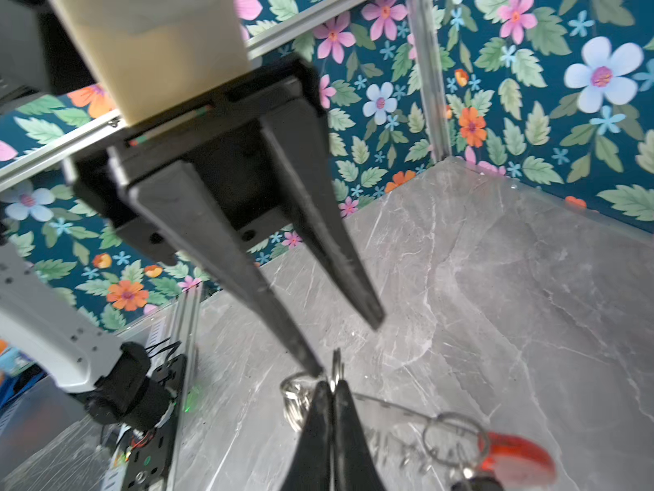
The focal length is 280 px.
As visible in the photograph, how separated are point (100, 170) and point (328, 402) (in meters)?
0.106

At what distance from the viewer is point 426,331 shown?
39.7cm

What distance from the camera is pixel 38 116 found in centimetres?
50.2

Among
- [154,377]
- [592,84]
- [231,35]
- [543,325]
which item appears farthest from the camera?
[154,377]

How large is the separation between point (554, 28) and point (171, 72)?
525mm

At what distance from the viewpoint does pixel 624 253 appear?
360mm

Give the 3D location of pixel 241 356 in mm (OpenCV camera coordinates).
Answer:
(-152, 187, 504)

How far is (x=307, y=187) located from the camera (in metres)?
0.101

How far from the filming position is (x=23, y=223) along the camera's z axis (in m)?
0.571

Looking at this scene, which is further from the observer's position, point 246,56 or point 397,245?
point 397,245

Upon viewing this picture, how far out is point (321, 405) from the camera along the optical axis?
80 millimetres

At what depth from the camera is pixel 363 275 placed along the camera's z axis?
10.1 centimetres

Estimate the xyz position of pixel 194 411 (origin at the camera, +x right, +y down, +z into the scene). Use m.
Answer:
(-0.216, 0.253, 0.462)

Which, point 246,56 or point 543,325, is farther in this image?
point 543,325

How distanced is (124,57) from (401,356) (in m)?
0.398

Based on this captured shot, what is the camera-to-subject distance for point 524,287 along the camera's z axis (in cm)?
38.4

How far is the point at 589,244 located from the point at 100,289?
97.3 cm

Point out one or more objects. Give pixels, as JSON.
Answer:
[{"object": "keyring", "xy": [450, 438]}]
